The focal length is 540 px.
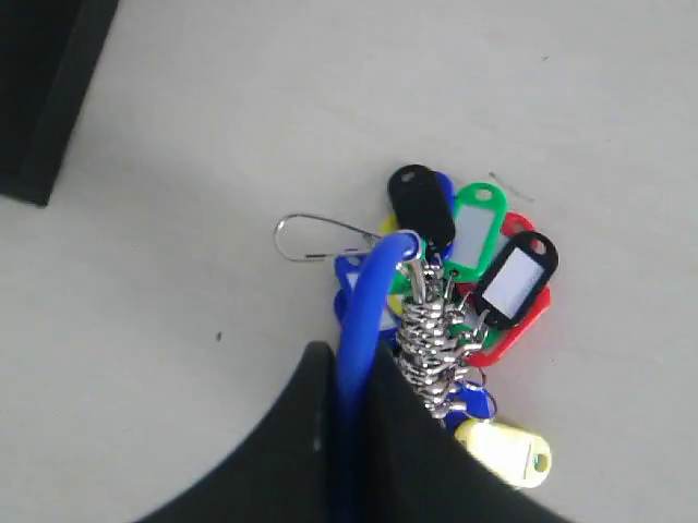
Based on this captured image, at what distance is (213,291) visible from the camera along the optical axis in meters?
0.25

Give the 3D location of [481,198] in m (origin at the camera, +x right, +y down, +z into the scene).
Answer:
(0.057, -0.017, 0.230)

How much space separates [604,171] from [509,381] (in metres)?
0.10

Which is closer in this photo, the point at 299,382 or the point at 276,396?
the point at 299,382

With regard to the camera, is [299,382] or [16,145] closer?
[299,382]

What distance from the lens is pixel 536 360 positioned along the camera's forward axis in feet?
0.76

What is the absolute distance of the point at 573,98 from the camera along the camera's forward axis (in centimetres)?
24.6

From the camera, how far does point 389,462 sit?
72 millimetres

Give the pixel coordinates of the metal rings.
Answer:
(430, 326)

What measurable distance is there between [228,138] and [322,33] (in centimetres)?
6.9

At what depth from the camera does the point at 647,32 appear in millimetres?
247

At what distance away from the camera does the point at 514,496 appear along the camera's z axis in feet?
0.21

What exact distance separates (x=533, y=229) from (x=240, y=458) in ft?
0.63

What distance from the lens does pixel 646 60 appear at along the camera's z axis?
0.803ft

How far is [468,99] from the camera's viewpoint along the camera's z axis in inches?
9.88

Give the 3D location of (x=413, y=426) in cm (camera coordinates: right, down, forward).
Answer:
(1.0, 2.9, 8.2)

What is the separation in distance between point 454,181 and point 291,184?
7.6cm

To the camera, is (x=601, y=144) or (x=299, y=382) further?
(x=601, y=144)
